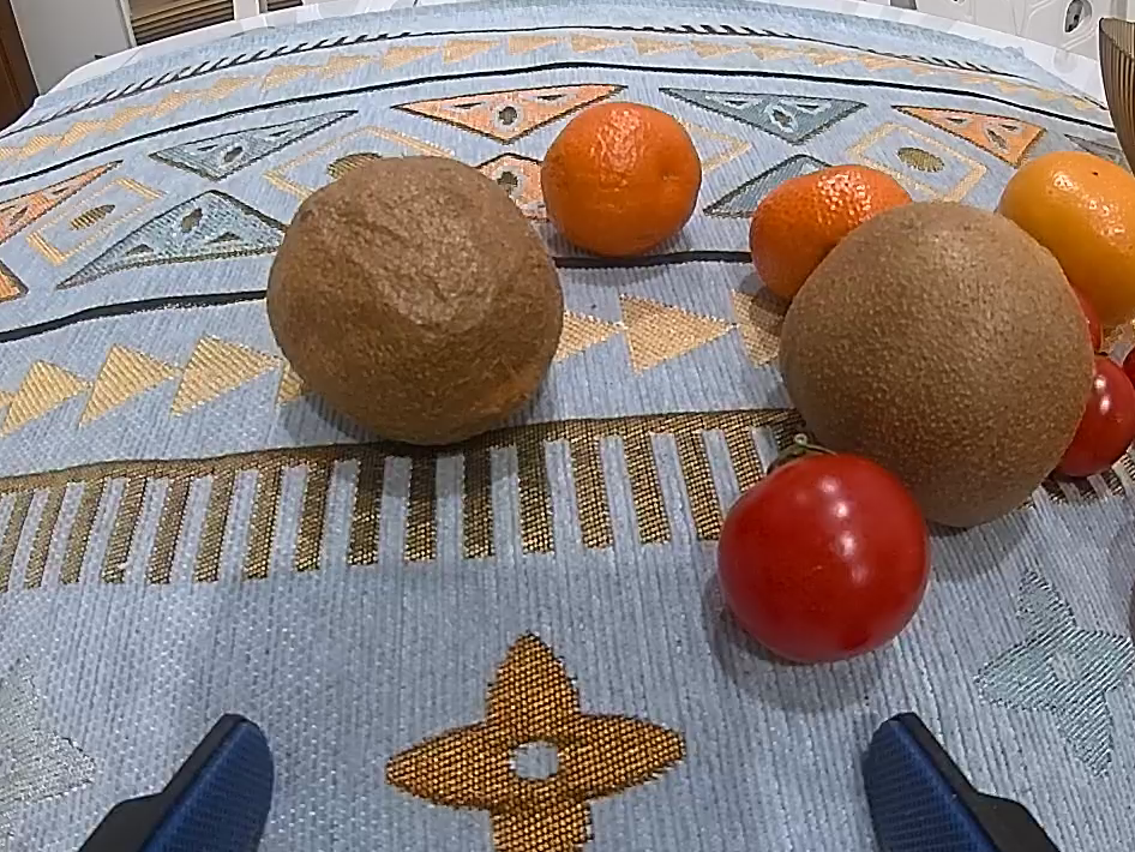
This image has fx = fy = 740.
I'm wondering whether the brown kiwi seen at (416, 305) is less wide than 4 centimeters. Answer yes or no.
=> No.
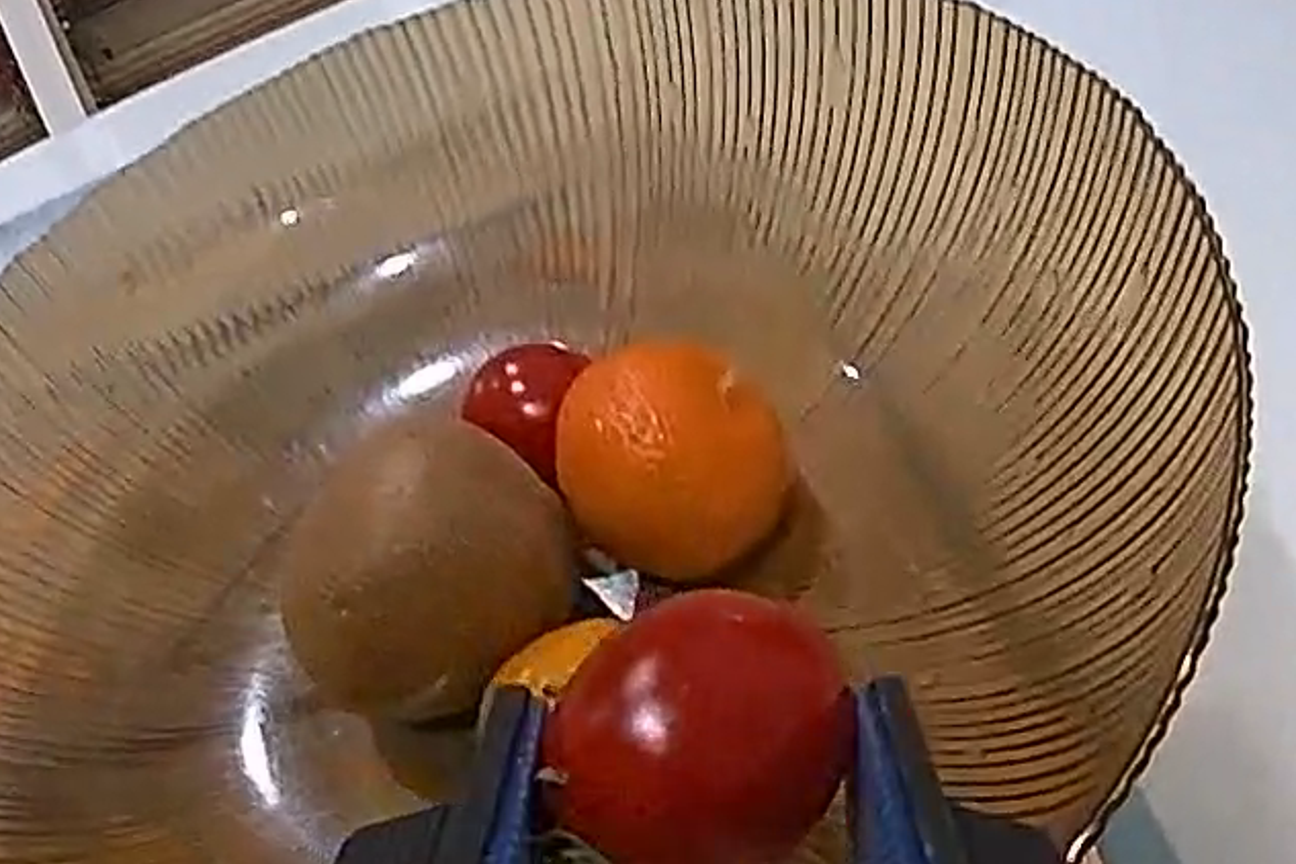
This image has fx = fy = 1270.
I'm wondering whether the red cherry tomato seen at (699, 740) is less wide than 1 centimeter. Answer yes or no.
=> No.
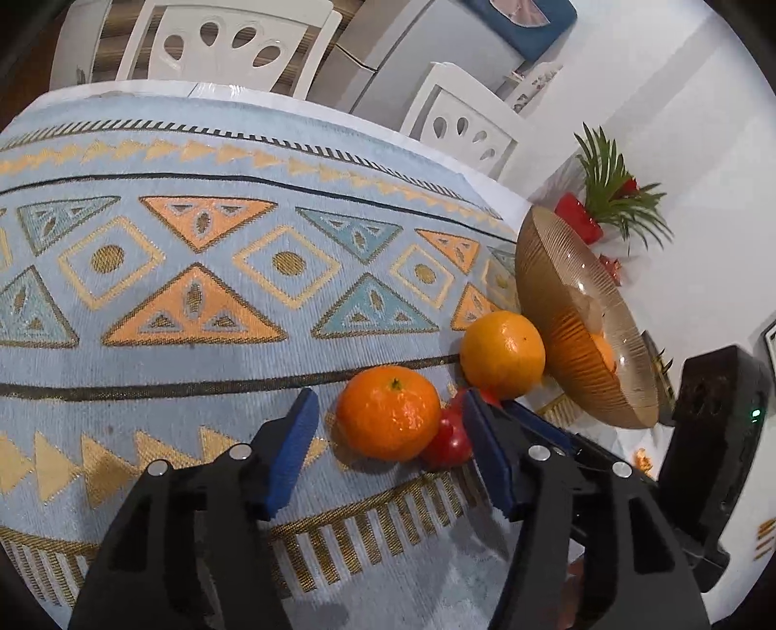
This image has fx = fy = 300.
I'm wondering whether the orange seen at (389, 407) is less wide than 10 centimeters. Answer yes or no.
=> Yes.
